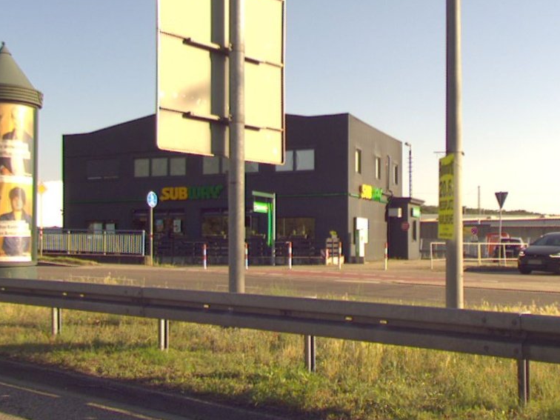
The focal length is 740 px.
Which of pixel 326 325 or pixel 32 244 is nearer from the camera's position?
pixel 326 325

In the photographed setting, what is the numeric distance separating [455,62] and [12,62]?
40.1 feet

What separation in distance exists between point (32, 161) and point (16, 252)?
2.03m

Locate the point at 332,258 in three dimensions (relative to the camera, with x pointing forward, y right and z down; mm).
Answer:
(34109, 2466, 2191)

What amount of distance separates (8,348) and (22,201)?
888cm

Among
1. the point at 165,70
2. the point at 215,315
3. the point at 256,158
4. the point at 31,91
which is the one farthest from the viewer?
the point at 31,91

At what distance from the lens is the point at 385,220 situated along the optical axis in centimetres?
4334

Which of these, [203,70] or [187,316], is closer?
[187,316]

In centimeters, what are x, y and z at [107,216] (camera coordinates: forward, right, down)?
(4284, -991, 39)

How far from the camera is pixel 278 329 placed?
6152 millimetres

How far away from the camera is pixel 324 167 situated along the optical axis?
122ft

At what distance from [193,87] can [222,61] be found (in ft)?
2.39

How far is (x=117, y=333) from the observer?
31.4ft

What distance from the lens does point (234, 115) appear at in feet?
33.5

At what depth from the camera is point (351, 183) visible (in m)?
37.1

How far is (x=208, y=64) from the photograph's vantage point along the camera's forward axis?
33.7 ft

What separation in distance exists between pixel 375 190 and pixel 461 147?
107ft

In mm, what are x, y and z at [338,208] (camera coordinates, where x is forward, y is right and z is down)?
(36916, 2965, -69)

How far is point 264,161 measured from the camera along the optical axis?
36.3ft

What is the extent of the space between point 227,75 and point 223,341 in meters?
3.84

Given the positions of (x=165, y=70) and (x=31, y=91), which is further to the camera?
(x=31, y=91)

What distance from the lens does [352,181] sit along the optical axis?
37.4 m

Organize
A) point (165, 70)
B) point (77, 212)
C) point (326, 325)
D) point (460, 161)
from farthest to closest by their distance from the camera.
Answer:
point (77, 212) > point (165, 70) > point (460, 161) > point (326, 325)
